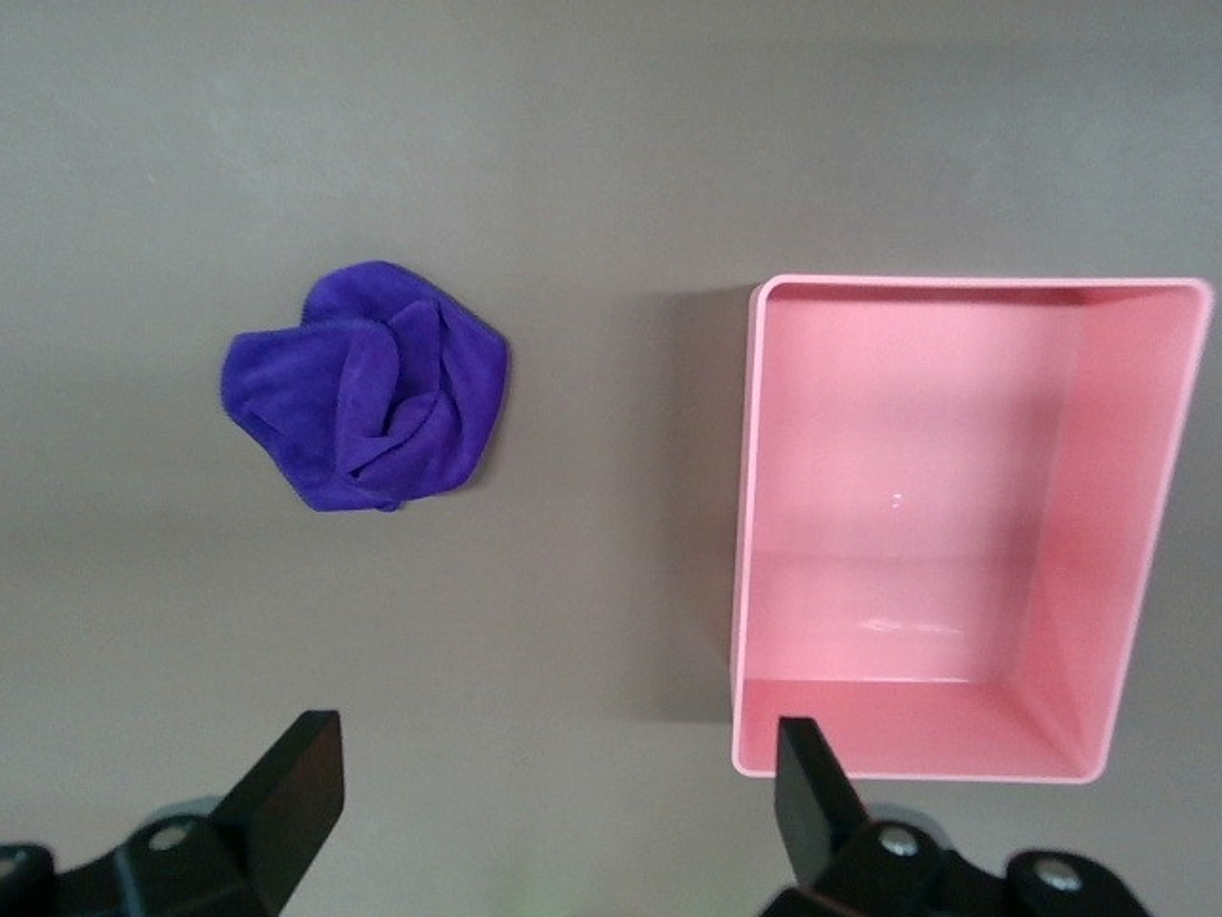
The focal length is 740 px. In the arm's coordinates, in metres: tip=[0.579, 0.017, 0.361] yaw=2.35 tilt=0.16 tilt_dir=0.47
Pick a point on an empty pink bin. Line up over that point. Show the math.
Empty pink bin: at (749, 497)
Spot straight below the gripper: (619, 408)
Gap right in the picture ≈ 0.079 m
Gap up in the picture ≈ -0.036 m
Picture right, in the arm's axes = (cos(yaw), sin(yaw)) = (cos(2.35), sin(2.35)) = (-0.703, 0.711)
Picture up, in the arm's axes = (-sin(yaw), cos(yaw)) = (-0.711, -0.703)
Move = gap right × picture right + gap up × picture up = 0.079 × (-0.703, 0.711) + (-0.036) × (-0.711, -0.703) = (-0.030, 0.081) m
New position = tip + move = (0.579, 0.017) + (-0.030, 0.081) = (0.549, 0.098) m
Length of the move = √((-0.030)² + 0.081²) = 0.086 m
Already lined up (within 0.02 m)? 0.086 ≥ 0.02, so no
